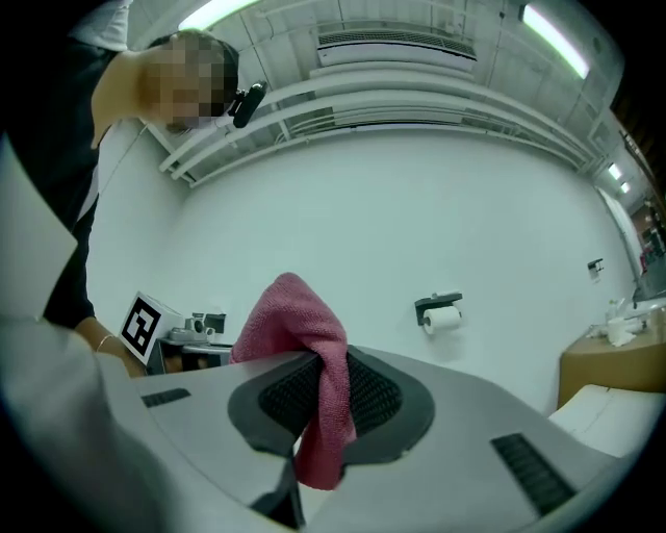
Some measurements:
is the surface at (281,339) further away than 200 millimetres from cam
(1) No
(2) Yes
-> 1
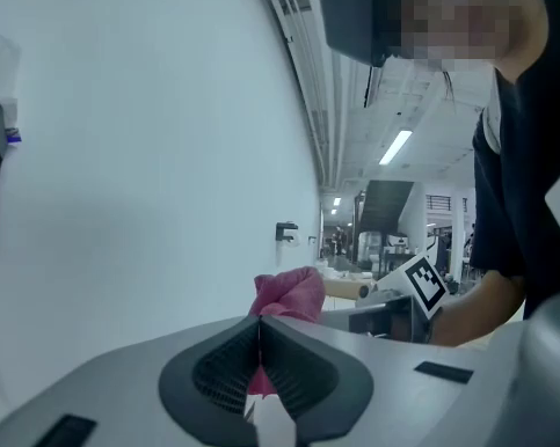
is the surface at (238,101) further away than 230 millimetres from cam
(1) No
(2) Yes
-> 2
